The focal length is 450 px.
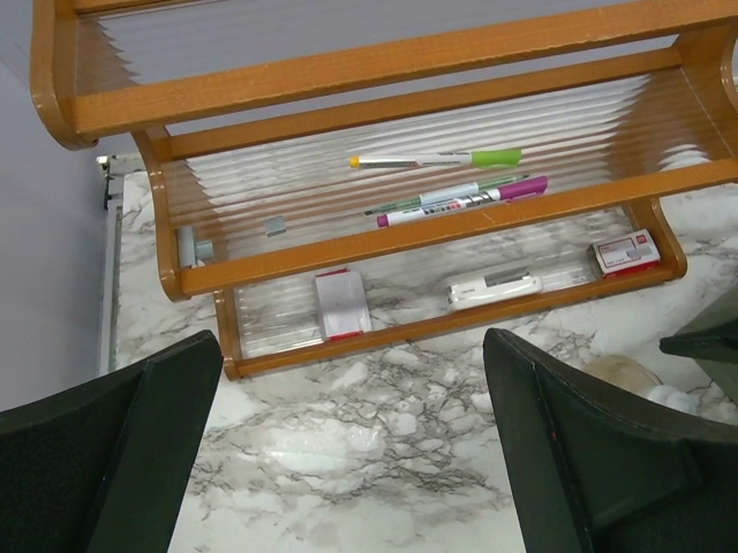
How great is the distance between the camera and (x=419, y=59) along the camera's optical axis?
0.237 m

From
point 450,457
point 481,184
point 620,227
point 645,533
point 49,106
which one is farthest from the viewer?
point 620,227

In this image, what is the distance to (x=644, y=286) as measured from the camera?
1.659 ft

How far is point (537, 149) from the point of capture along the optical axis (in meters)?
0.383

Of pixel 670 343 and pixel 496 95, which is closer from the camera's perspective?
pixel 670 343

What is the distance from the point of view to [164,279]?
0.322 metres

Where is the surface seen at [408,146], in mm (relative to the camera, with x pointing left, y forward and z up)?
(-30, 380, 114)

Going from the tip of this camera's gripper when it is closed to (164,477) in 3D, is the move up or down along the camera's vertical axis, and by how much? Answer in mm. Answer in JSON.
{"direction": "down", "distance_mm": 29}

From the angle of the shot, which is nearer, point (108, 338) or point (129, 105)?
point (129, 105)

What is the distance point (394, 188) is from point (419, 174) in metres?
0.024

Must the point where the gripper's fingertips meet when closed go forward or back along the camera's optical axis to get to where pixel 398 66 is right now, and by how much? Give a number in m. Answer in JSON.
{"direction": "forward", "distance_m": 0.087}

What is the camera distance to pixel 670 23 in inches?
9.84

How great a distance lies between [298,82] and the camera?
0.761 ft

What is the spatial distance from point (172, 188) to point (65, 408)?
31.2 centimetres

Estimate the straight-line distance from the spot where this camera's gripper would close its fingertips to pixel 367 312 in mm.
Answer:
331

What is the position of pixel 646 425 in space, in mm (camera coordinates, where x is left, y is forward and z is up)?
(-43, 70, -22)

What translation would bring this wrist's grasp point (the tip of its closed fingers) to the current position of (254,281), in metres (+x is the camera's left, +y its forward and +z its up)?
(0.082, 0.191, 0.019)

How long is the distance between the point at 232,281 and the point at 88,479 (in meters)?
0.264

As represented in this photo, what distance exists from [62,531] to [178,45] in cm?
28.8

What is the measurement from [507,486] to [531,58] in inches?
14.71

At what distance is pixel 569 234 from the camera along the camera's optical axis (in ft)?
1.731

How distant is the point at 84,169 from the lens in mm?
550

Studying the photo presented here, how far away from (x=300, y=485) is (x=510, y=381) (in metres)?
0.369

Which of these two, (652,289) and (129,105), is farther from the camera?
(652,289)

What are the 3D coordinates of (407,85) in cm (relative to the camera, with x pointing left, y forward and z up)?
(-3.0, 39.7, 17.4)

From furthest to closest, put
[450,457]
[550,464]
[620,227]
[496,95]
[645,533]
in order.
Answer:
[620,227], [450,457], [496,95], [550,464], [645,533]

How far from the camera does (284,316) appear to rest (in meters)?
0.492
